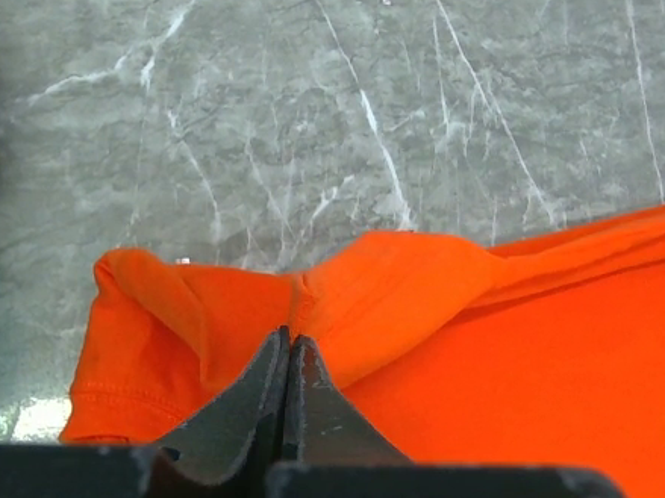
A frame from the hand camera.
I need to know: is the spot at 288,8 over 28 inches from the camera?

no

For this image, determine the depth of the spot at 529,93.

Looks like 0.464 metres.

